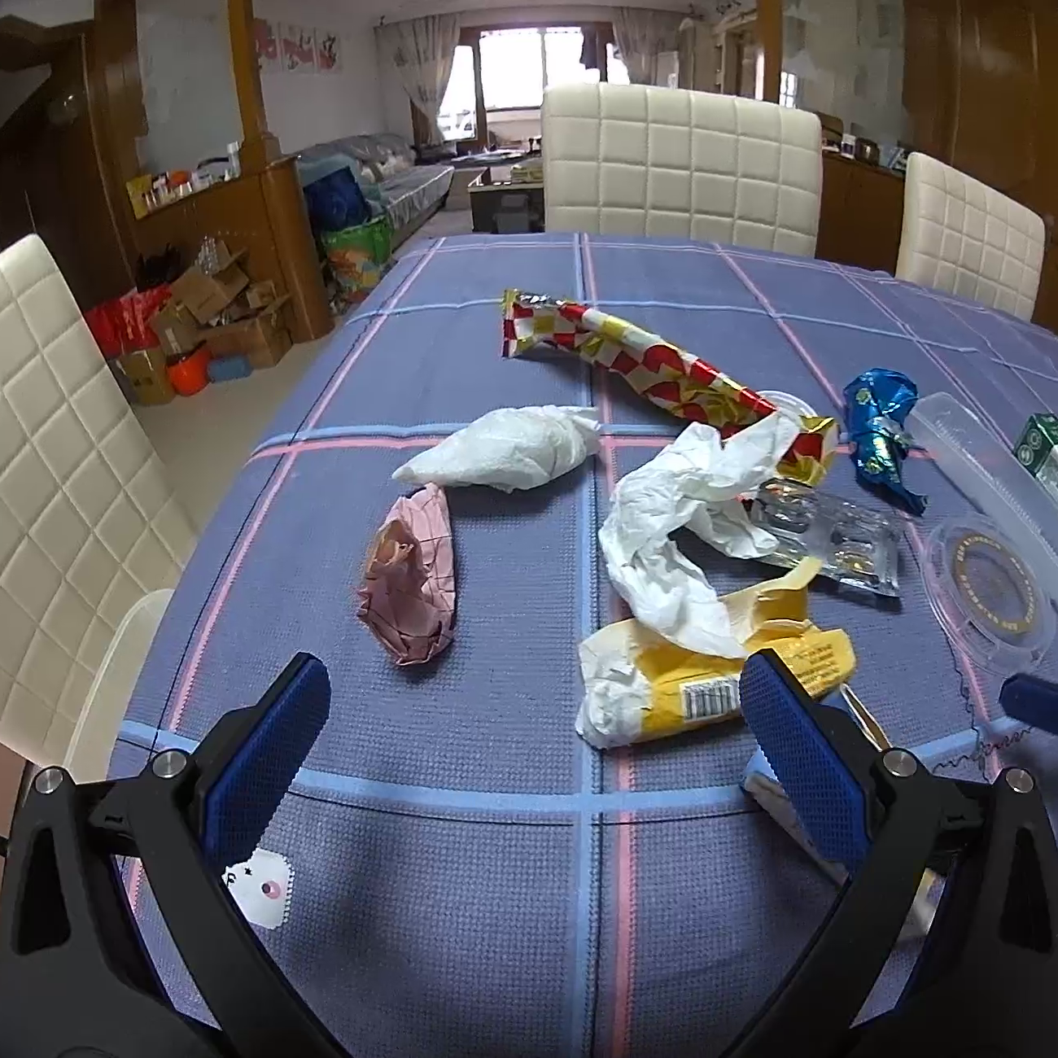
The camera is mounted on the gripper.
<question>What's the straight distance from the red-and-gold wrapper located at 682,383 over to the white tissue located at 510,449? Tell me briefly.</question>
<answer>About 90 mm apart.</answer>
<question>Longest side of the white tissue located at 510,449 — how long? Answer in a sentence.</question>
<answer>That's around 76 mm.</answer>
<question>Estimate the distance from the camera to the red-and-gold wrapper located at 682,383. Tell me briefly.</question>
<answer>Roughly 219 mm from the viewpoint.</answer>
<question>Report the depth value at the white tissue located at 510,449. Tell me briefly.</question>
<answer>Roughly 191 mm.</answer>
